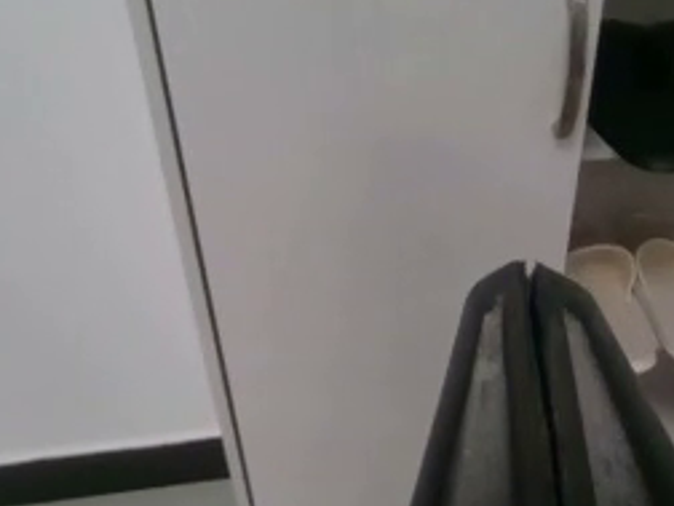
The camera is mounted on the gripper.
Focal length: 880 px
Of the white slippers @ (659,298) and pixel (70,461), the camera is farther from pixel (70,461).
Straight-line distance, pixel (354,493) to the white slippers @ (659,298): 30.1 centimetres.
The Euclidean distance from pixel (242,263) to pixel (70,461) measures 52.7 centimetres.
